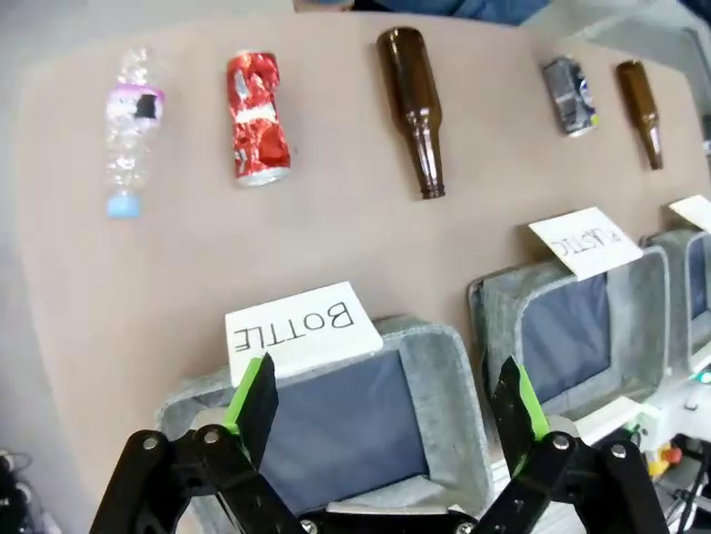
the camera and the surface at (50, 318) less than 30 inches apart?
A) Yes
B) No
A

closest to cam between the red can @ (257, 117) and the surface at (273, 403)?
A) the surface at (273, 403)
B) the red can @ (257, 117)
A

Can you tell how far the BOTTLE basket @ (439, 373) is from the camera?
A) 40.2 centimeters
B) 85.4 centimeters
A

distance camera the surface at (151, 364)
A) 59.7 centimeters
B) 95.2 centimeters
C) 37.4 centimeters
C

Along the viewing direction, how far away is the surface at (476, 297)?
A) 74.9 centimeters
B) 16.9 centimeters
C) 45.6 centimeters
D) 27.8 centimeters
C

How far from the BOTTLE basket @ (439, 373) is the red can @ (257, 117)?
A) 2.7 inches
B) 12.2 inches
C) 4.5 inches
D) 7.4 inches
B

